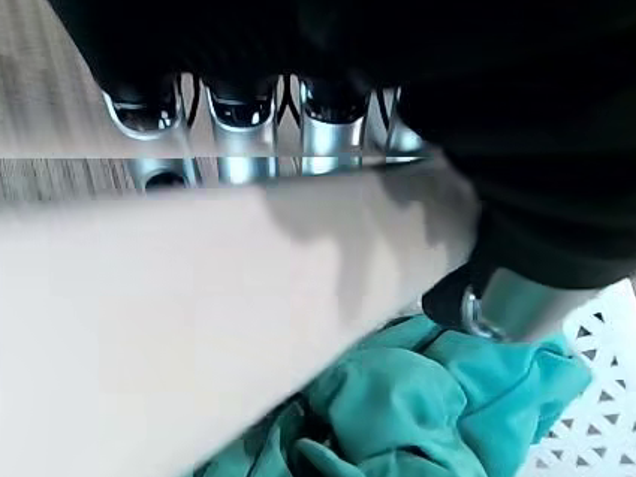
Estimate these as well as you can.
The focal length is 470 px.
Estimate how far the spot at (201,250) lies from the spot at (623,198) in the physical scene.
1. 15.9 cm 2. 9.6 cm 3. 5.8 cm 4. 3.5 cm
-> 3.
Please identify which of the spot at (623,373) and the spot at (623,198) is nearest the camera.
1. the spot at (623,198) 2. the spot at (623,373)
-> 1.
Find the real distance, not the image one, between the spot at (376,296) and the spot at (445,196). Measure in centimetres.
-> 2.8 cm
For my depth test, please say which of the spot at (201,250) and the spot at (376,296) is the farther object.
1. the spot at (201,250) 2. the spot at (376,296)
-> 2.
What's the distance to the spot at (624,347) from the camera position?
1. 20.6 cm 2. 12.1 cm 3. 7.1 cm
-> 1.
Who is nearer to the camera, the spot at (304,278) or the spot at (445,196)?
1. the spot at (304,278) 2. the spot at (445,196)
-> 1.
